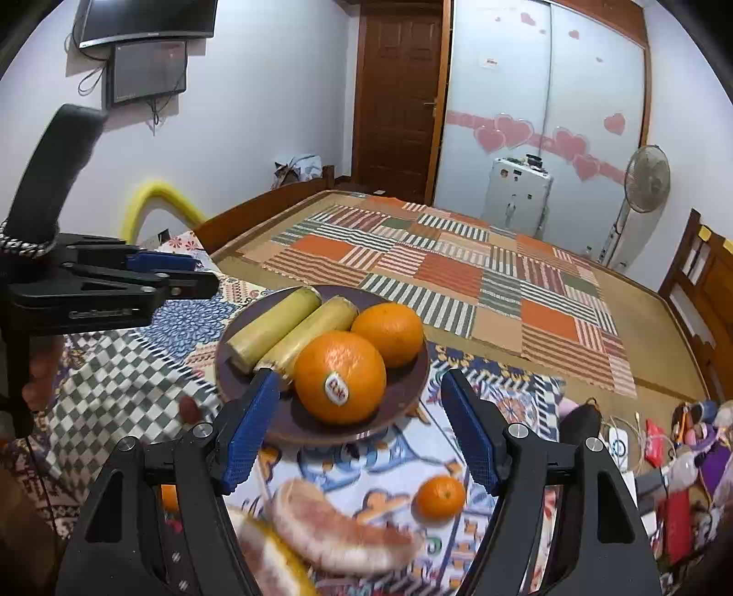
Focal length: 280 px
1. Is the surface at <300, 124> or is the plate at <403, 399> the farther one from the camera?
the surface at <300, 124>
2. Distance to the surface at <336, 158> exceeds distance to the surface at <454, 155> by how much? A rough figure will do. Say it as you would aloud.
three feet
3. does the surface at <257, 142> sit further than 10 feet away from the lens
no
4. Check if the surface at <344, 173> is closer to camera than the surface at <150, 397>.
no
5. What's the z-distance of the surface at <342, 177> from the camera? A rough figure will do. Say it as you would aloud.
nine feet
